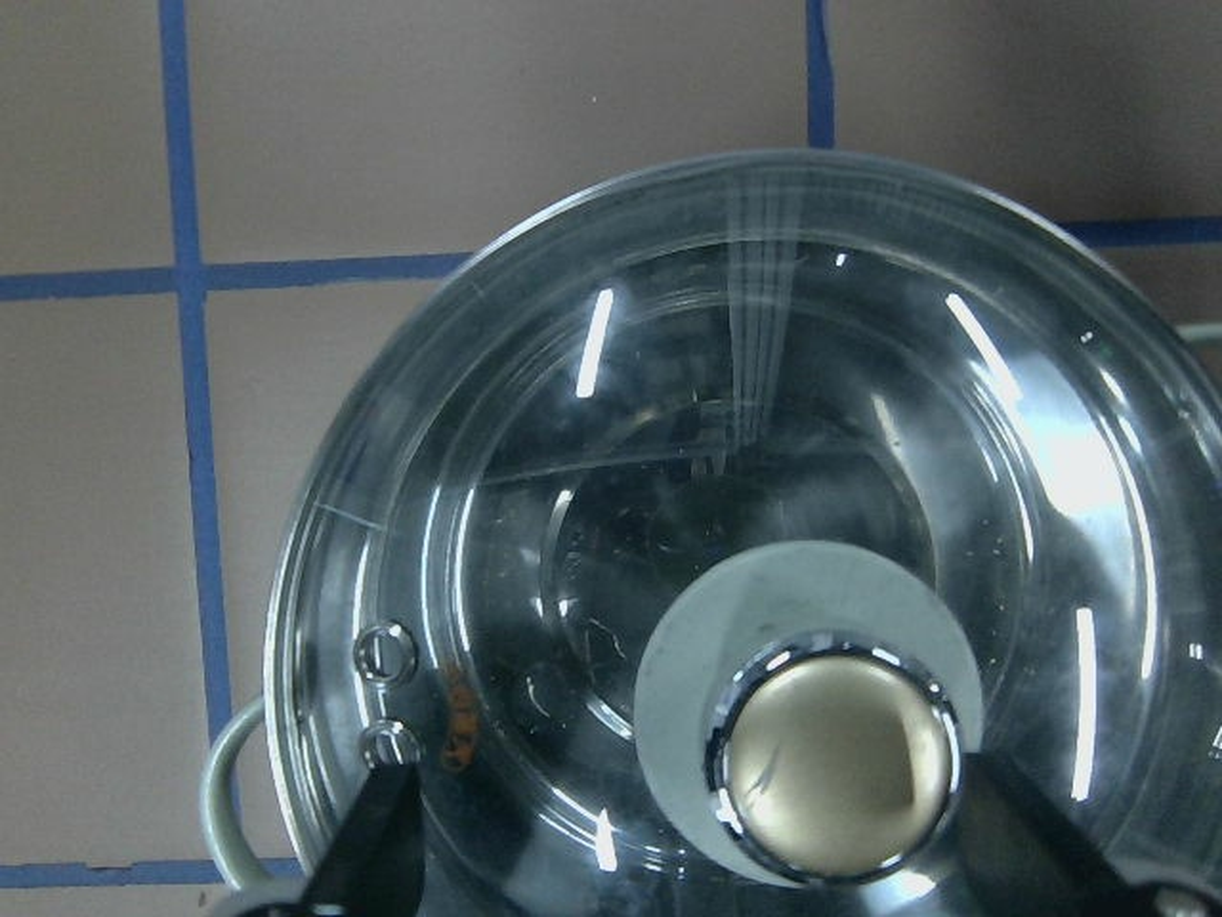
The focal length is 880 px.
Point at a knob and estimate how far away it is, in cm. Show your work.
Location: (833, 765)
Edges: (749, 699), (929, 834)
Size in the image = sqrt((929 - 749)^2 + (834 - 699)^2) = 225 px
Physical size: about 3.7 cm
Depth = focal length * physical size / size in the image = 880 * 3.7 / 225 = 14.5 cm
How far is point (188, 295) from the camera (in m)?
0.341
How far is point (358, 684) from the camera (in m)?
0.218
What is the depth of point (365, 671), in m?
0.219
